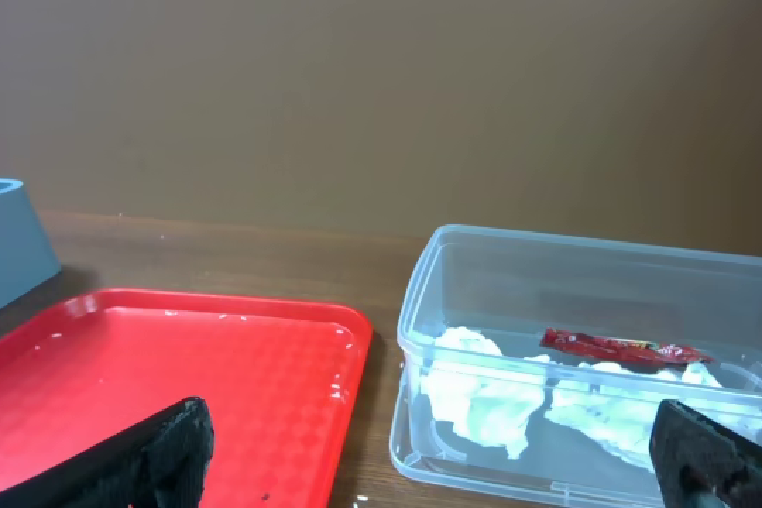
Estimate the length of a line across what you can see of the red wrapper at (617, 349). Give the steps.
Actual size ≈ 14.2 cm
Edges: (542, 340), (710, 361)
Apparent size = sqrt((710 - 542)^2 + (361 - 340)^2) = 169 px
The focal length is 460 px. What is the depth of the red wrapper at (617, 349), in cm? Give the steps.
Distance from the camera = focal length * actual size / apparent size = 460 * 14.2 / 169 = 38.7 cm
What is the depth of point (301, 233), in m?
0.628
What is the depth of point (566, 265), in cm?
40.1
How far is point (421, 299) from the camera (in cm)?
30.6
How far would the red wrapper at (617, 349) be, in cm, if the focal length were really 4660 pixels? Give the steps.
Distance from the camera = focal length * actual size / apparent size = 4660 * 14.2 / 169 = 391.6 cm
